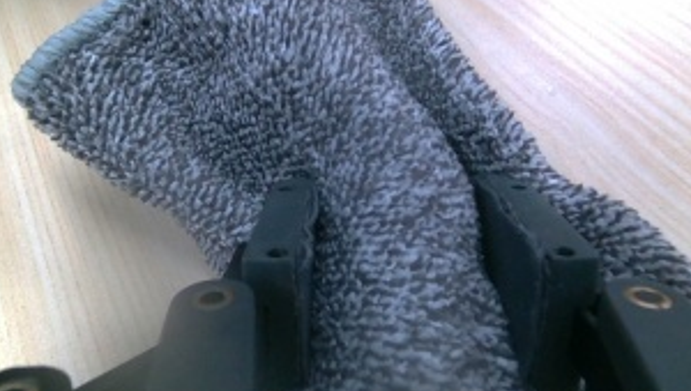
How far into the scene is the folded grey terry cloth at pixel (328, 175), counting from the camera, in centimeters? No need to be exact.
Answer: 10 cm.
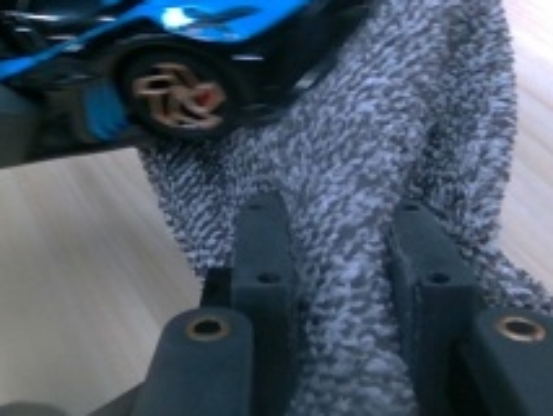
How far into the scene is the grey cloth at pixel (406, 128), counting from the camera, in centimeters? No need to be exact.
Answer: 9 cm.
